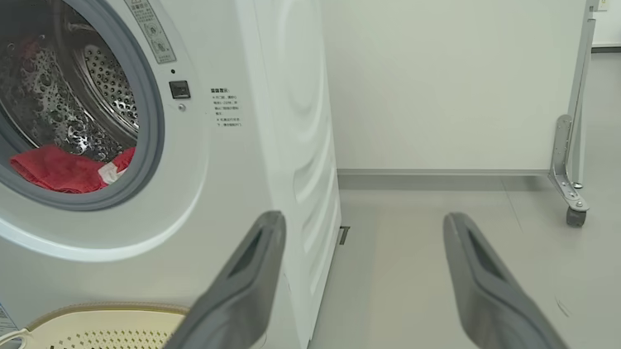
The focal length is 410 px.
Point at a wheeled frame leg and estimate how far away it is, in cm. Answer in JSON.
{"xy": [564, 127], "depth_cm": 100.7}
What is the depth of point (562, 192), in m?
1.011
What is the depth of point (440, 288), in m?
0.823
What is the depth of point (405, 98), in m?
1.011
